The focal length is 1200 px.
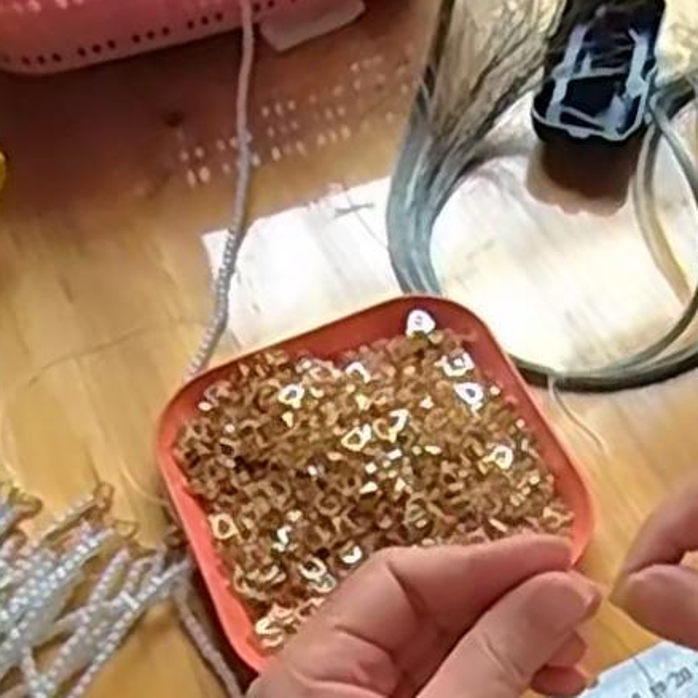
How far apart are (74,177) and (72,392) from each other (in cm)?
12.3

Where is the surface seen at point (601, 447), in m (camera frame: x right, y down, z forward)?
(0.103, 0.040, 0.479)

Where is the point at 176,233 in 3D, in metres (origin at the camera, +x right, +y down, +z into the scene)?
(-0.078, -0.053, 0.560)

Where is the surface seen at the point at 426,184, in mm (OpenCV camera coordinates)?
(37, -77, 563)

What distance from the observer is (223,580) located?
45.1cm

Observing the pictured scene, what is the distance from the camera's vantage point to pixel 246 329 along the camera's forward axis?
1.717 ft

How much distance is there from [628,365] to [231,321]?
0.562 ft

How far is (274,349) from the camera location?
49.9 cm

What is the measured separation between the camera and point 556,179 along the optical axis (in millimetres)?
566

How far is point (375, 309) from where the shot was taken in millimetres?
511

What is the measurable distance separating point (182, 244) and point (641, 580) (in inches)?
12.37

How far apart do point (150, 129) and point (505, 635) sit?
381 mm

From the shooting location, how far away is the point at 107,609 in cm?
45.3

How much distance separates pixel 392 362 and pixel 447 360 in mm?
22

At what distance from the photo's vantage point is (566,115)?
55.3 centimetres

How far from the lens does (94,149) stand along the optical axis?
0.597 m

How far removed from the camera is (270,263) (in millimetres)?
548
